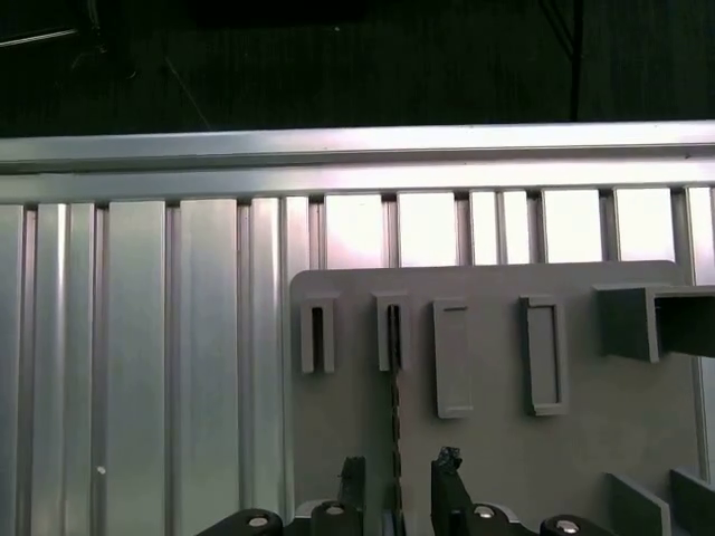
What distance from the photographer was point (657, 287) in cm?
19.6

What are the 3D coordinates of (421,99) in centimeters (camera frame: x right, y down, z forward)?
(15.7, -42.0, 107.1)

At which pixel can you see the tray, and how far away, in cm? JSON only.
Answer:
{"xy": [492, 470], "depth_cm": 22.7}

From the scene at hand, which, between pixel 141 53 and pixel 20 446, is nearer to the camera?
pixel 20 446

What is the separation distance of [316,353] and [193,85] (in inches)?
41.64

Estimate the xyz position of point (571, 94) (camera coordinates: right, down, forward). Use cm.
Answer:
(50.3, -41.9, 102.9)

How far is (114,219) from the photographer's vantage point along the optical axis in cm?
23.8

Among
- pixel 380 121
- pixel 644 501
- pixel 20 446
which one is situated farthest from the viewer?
pixel 380 121

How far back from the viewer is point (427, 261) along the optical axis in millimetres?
238

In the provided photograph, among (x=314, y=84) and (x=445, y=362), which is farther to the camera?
(x=314, y=84)

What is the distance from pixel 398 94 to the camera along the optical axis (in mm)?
1071

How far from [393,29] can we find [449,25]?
0.139 metres

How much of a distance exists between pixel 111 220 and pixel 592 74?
1.203 meters

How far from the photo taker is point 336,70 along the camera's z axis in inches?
42.24

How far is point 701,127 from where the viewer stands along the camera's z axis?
0.243 m

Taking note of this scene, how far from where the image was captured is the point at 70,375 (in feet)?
0.765

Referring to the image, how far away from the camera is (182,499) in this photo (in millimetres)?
231
